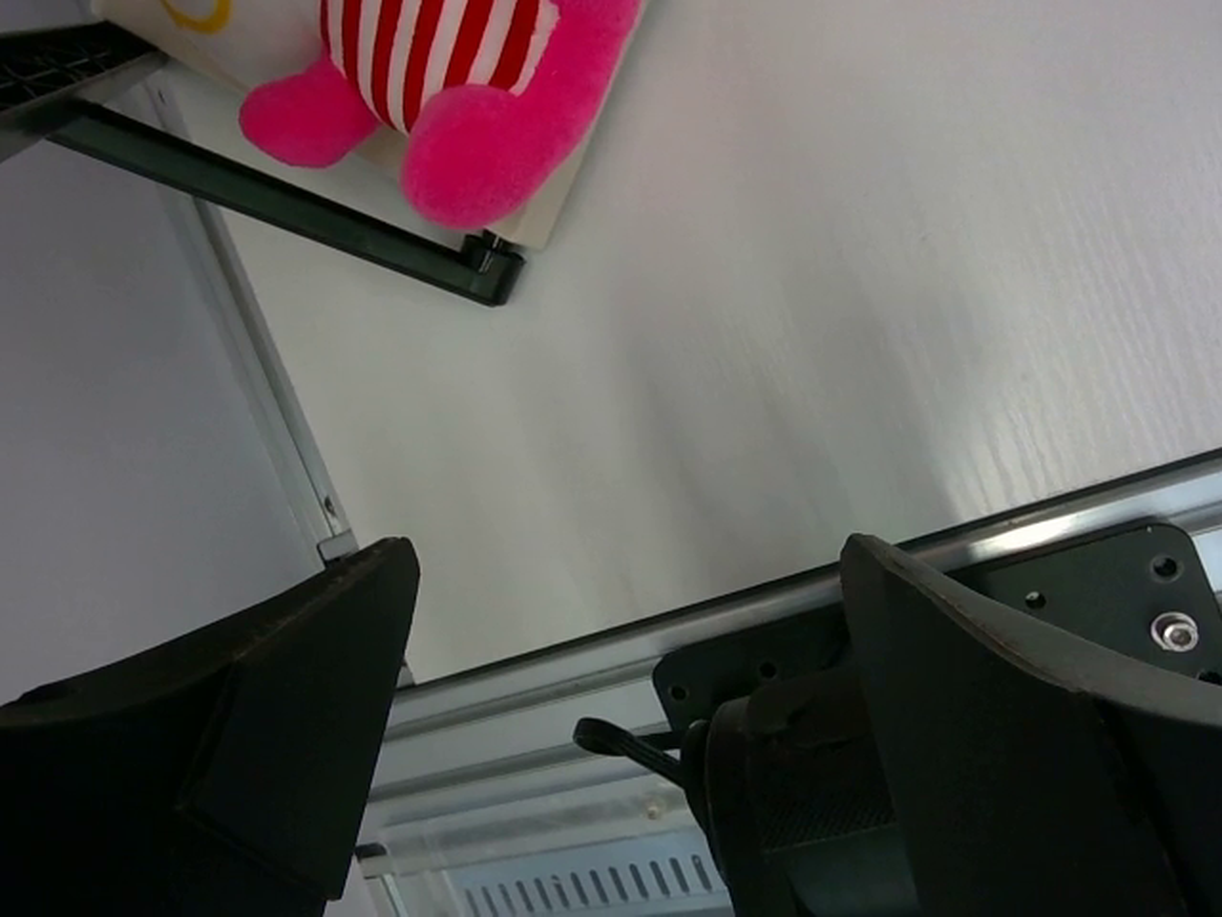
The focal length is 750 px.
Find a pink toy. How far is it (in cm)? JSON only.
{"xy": [493, 85], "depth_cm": 21.5}
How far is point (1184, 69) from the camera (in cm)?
22.6
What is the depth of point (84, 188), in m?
0.397
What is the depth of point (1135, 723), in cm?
6.2
